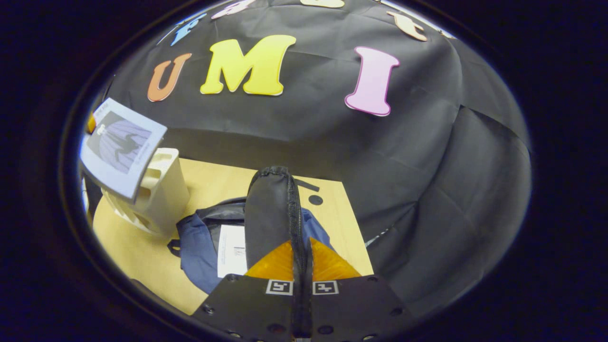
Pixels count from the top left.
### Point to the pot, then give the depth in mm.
I can't spot any pot.

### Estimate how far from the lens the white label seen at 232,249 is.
325 mm

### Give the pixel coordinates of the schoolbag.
204,247

